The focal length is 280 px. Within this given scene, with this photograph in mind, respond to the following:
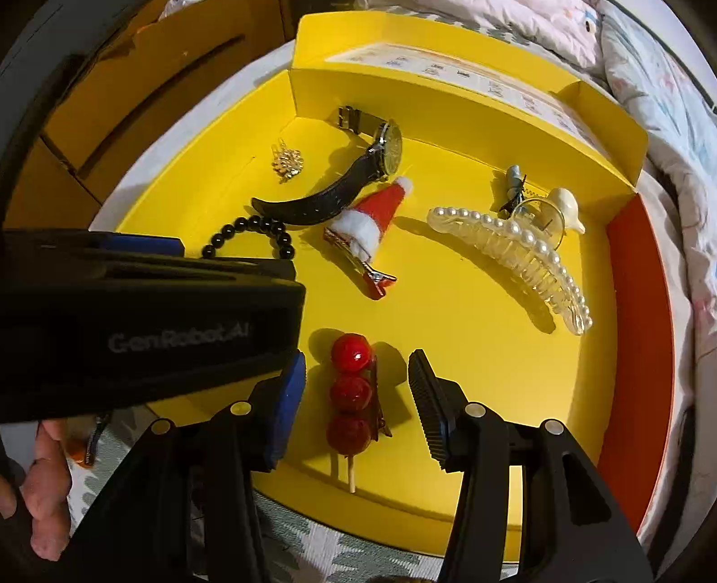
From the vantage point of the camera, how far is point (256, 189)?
0.609 ft

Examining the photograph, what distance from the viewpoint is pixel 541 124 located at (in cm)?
15.5

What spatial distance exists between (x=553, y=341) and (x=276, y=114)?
27.2 cm

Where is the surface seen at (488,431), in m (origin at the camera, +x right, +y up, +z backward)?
(0.036, -0.039, -0.065)

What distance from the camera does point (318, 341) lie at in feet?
0.452

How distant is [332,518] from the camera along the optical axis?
0.078 metres

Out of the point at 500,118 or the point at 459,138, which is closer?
the point at 500,118

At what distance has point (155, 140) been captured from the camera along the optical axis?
633 millimetres

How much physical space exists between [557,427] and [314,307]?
4.84 inches

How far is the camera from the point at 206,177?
0.548 feet

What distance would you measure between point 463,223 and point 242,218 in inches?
5.25

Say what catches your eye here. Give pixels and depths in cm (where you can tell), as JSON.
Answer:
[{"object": "raised yellow lid", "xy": [472, 87], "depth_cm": 17.7}, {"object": "red three-ball hair clip", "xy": [350, 392], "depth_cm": 11.1}, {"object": "tray", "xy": [472, 322], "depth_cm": 14.0}, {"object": "leaf-patterned cloth", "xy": [337, 553]}]

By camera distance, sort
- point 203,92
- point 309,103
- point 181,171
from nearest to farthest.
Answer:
point 181,171 → point 309,103 → point 203,92

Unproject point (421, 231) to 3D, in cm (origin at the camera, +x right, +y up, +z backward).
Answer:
(3.8, 3.7, -16.5)

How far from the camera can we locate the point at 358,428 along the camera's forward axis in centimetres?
10.5

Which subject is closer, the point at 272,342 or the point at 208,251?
the point at 272,342

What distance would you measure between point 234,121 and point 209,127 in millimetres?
25

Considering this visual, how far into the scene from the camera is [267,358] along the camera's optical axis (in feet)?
0.187
